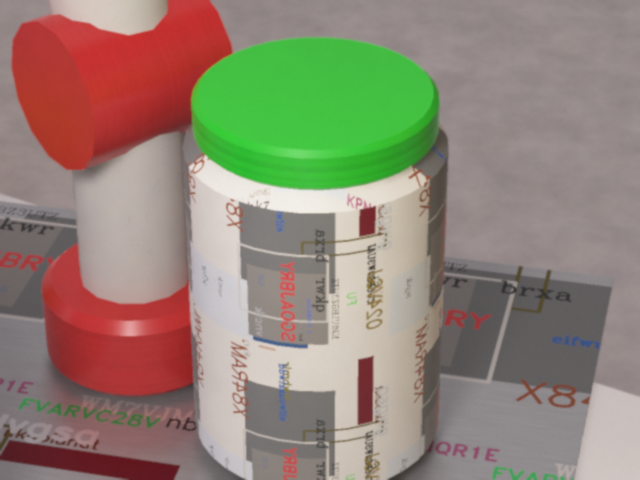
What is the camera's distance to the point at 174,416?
0.740 meters

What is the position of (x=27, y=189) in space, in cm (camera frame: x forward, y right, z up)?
(236.8, -34.9, 6.0)

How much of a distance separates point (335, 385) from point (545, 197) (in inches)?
67.07

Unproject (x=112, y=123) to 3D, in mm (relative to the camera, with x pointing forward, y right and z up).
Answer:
(683, -71, 40)

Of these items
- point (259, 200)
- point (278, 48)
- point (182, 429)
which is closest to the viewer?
point (259, 200)

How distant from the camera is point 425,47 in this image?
2677mm

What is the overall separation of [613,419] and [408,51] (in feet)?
6.406

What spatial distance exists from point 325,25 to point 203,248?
6.866 ft

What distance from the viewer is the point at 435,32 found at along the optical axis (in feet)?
8.906

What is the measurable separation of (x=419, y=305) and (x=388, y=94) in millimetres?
73

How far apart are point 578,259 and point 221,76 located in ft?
5.264

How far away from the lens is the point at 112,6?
68.2 centimetres

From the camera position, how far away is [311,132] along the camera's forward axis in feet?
2.082

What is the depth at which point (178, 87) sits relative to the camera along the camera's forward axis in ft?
2.281

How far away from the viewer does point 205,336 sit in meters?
0.684

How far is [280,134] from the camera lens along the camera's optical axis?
24.94 inches

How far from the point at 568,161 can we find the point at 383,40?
39.2 centimetres

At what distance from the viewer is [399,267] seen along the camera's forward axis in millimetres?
654

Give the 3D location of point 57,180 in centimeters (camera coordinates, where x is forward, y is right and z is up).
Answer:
(238.5, -31.6, 7.2)

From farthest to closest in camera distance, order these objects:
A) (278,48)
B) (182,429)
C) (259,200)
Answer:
(182,429) → (278,48) → (259,200)

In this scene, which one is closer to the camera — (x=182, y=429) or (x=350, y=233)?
(x=350, y=233)

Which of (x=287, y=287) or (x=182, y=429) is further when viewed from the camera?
(x=182, y=429)
